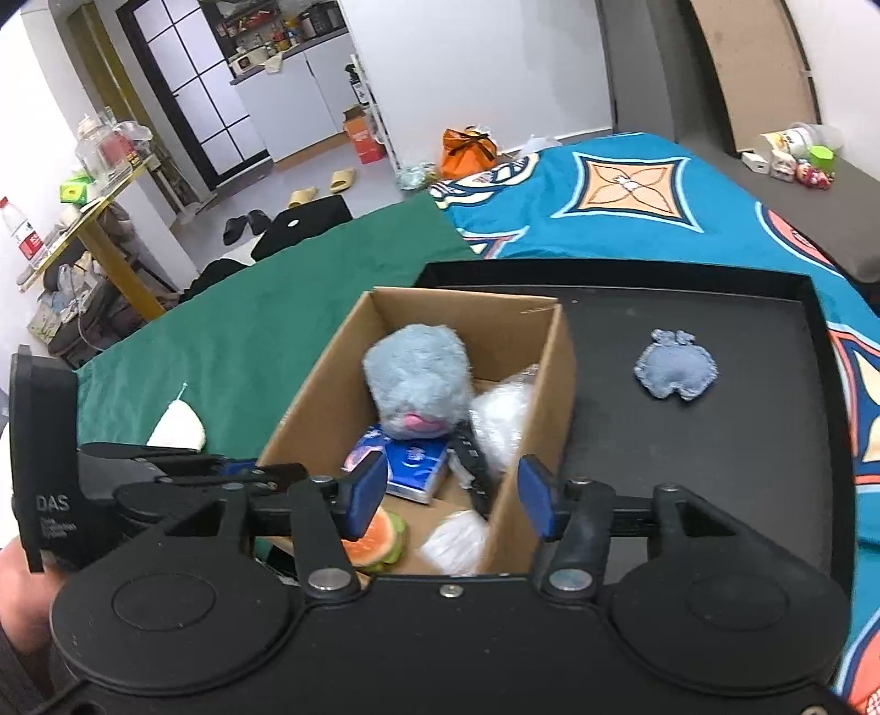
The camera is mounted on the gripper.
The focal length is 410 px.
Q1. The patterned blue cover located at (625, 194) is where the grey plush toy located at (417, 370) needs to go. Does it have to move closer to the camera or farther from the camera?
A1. Farther.

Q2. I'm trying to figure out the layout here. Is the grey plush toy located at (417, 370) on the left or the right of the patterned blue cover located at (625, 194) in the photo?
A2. Left.

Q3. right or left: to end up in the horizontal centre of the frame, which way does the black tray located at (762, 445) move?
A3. Left.

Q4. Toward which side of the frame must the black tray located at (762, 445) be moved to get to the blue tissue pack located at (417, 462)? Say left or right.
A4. Left.

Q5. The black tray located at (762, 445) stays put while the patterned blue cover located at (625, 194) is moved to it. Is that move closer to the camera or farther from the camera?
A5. Closer.

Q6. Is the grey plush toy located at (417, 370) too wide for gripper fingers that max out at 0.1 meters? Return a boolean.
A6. False

